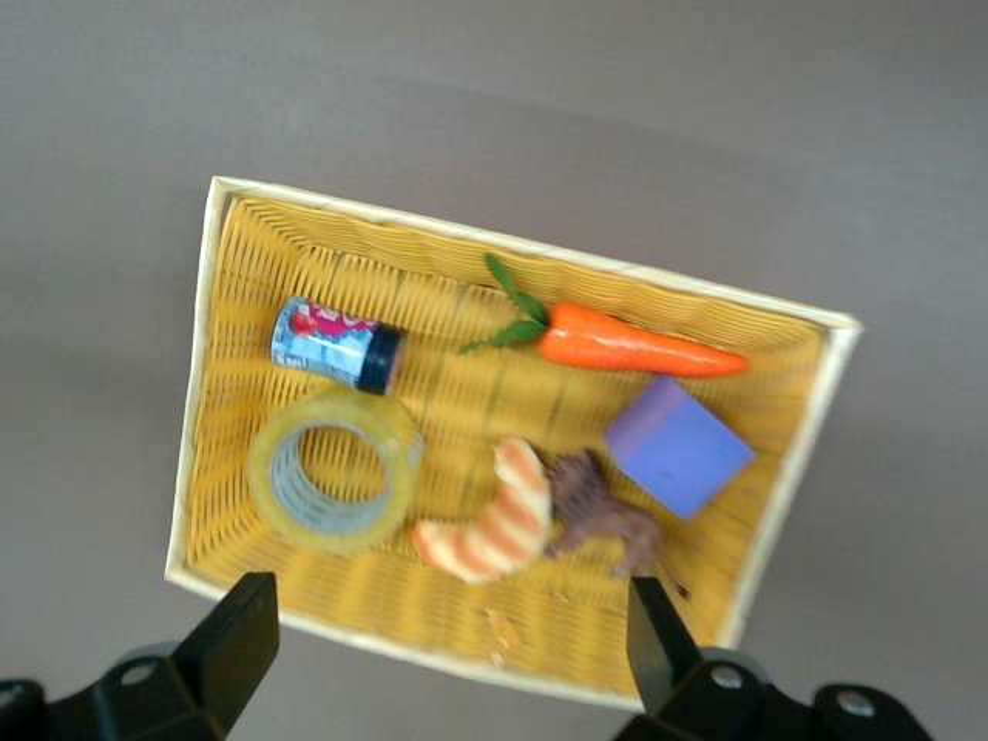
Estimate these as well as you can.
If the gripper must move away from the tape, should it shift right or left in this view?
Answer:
Right
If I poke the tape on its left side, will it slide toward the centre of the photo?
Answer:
Yes
